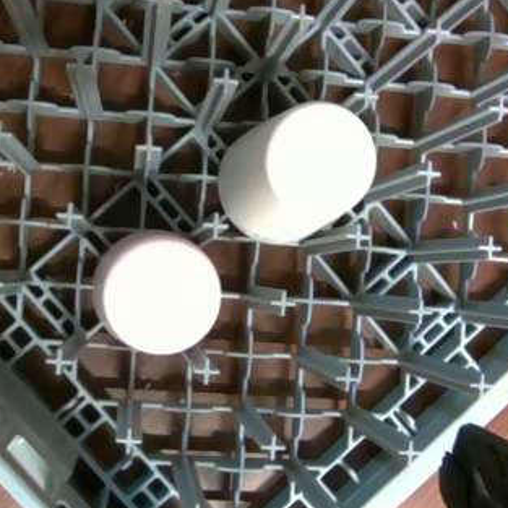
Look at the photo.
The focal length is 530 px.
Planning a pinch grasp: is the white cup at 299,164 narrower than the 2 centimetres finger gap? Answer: No.
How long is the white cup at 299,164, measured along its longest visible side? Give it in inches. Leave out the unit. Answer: 3.6
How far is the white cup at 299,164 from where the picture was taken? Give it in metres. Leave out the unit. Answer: 0.258
